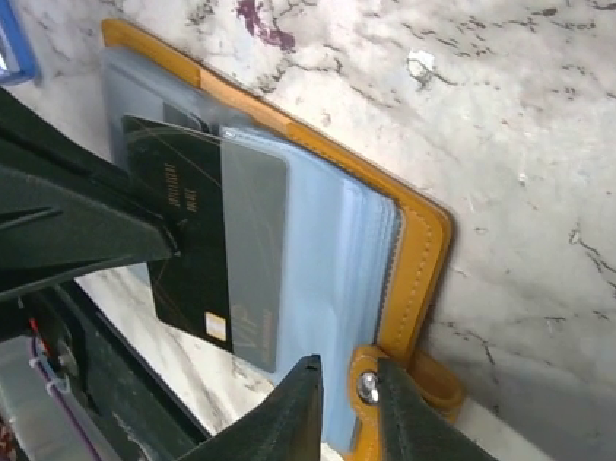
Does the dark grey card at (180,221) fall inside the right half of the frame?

no

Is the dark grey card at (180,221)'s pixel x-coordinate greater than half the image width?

no

